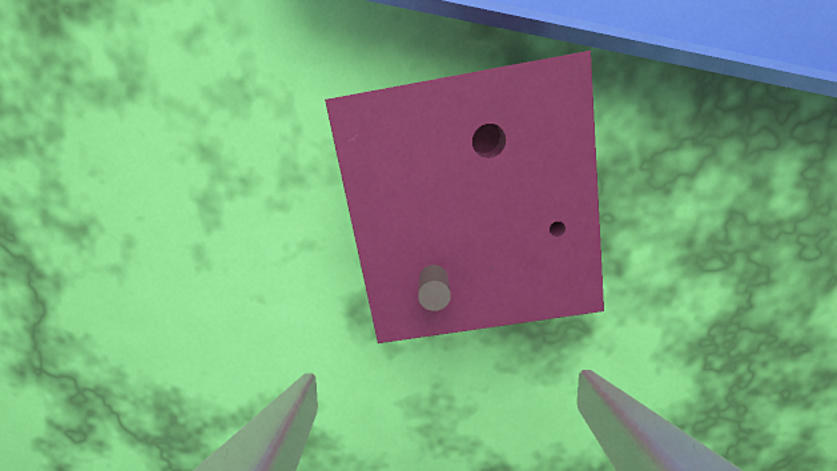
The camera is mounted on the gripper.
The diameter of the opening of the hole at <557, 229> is 0.5 cm.
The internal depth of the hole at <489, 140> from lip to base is 1.3 cm.
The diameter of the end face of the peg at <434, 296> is 1.0 cm.
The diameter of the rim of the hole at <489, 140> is 1.0 cm.
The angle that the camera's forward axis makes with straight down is 16 deg.
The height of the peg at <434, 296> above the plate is 1.4 cm.
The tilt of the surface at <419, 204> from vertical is 90 deg.
